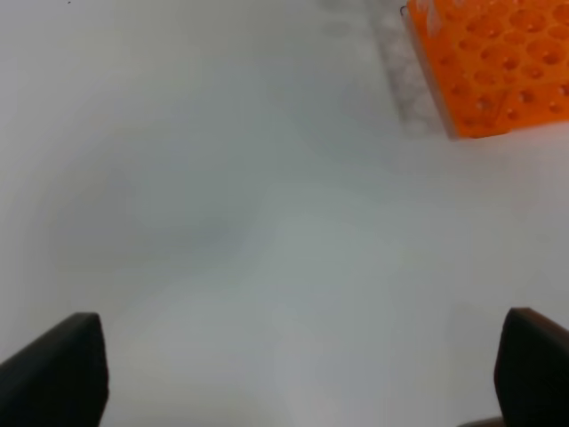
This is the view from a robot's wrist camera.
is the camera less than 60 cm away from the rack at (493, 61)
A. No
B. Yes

B

